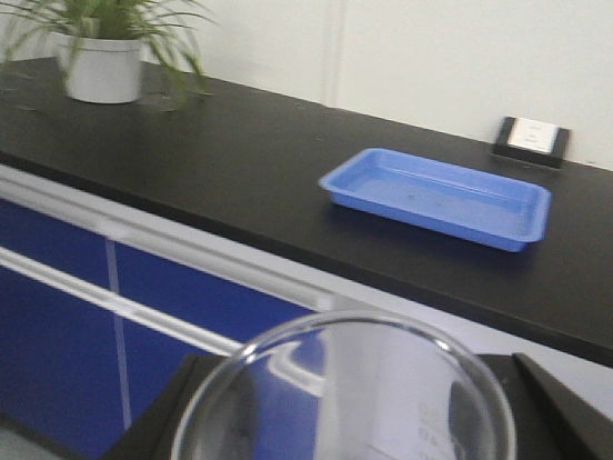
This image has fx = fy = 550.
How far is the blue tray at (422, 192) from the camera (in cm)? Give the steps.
True size: about 33.0 cm
Edge pixels: (334, 170), (545, 223)
Size in pixels = sqrt((545 - 334)^2 + (223 - 170)^2) = 218 px
Depth = focal length * true size / size in pixels = 550 * 33.0 / 218 = 83.3 cm
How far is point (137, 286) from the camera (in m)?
0.87
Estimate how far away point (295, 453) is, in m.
0.12
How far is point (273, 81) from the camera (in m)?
1.46
